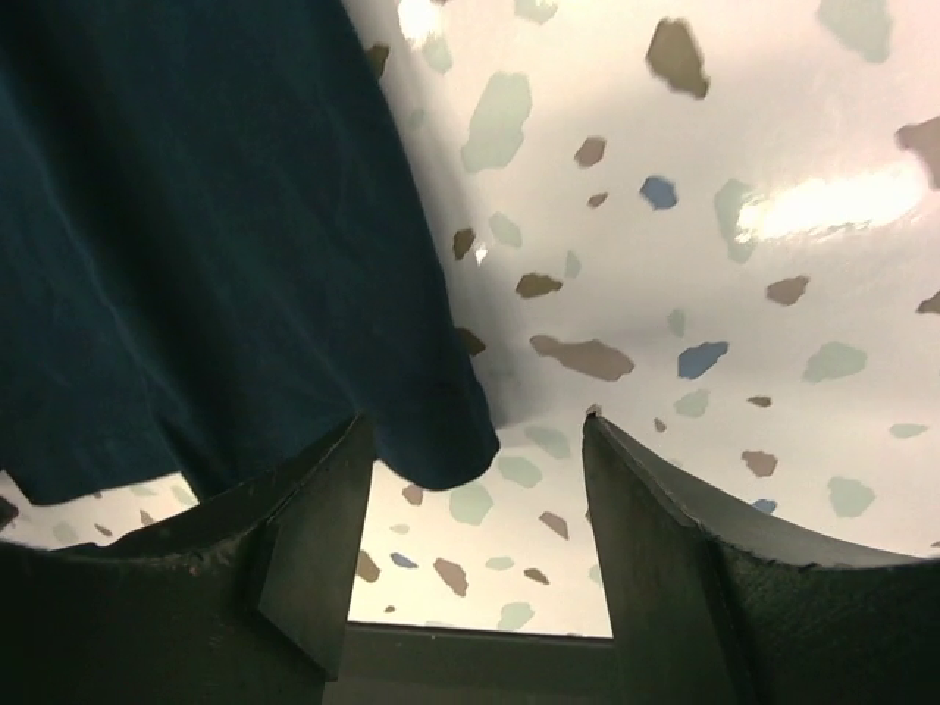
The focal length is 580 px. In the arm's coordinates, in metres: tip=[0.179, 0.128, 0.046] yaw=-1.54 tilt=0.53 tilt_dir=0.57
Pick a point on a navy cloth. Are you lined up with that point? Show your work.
Navy cloth: at (223, 279)
Spot straight below the gripper: (513, 368)
Offset right in the picture ≈ -0.098 m
Offset up in the picture ≈ 0.023 m
Picture right, in the arm's axes = (cos(yaw), sin(yaw)) = (cos(-1.54), sin(-1.54)) = (0.031, -1.000)
Picture up, in the arm's axes = (-sin(yaw), cos(yaw)) = (1.000, 0.031)
Move = offset right × picture right + offset up × picture up = -0.098 × (0.031, -1.000) + 0.023 × (1.000, 0.031) = (0.020, 0.099) m
New position = tip + move = (0.179, 0.128) + (0.020, 0.099) = (0.199, 0.227) m
Length of the move = √(0.020² + 0.099²) = 0.101 m
Lined up (within 0.02 m)? 0.101 ≥ 0.02, so no
